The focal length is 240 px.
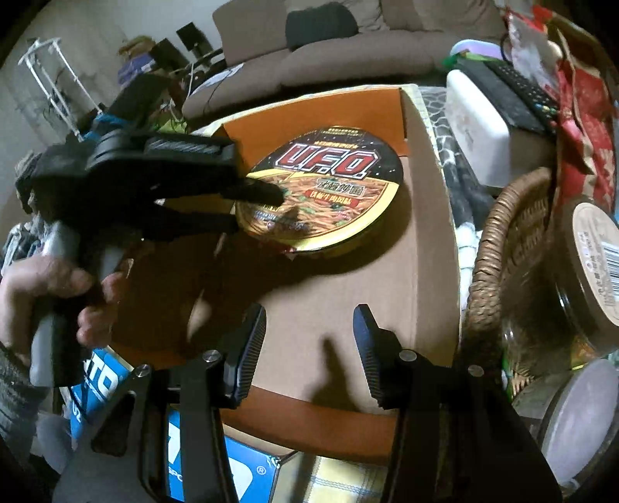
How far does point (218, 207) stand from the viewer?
28.7cm

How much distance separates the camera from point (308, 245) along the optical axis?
177mm

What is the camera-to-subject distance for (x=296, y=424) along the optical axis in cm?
11.1

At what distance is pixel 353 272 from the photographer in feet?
0.71

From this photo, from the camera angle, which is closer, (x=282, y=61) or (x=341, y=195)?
(x=341, y=195)

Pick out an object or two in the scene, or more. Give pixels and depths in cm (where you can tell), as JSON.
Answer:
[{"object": "glass jar", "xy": [576, 279]}, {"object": "orange cardboard box", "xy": [433, 247], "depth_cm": 15.0}, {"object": "wicker basket", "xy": [499, 247], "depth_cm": 11.5}]

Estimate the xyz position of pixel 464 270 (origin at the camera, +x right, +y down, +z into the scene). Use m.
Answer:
(0.137, 0.018, 0.177)

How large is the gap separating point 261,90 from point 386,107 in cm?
89.3

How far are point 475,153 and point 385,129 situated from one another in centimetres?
10.8

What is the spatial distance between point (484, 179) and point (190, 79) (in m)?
1.51

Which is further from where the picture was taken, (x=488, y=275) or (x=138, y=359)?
(x=138, y=359)

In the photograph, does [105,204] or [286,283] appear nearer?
[105,204]

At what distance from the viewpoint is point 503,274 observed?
0.15 m

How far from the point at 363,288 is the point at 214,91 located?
3.910 ft

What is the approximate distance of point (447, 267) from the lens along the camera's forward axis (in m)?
0.11

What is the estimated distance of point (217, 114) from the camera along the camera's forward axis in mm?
998

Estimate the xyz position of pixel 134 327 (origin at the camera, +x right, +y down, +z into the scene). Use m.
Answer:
(-0.165, 0.074, 0.174)

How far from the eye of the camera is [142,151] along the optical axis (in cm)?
8.5
